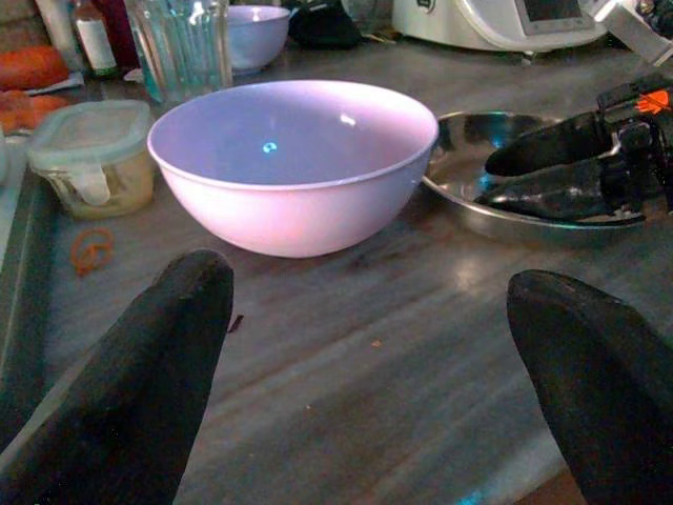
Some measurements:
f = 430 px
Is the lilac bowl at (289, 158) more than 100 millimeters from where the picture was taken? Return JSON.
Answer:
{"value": true}
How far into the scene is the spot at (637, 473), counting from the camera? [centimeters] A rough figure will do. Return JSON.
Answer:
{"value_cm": 6}
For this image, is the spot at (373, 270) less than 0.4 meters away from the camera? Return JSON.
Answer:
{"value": true}
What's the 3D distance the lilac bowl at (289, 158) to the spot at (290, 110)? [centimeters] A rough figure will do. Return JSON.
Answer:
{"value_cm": 3}
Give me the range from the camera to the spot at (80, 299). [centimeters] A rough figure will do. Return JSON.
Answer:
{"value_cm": 21}
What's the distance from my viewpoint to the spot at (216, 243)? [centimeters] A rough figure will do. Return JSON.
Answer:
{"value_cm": 24}
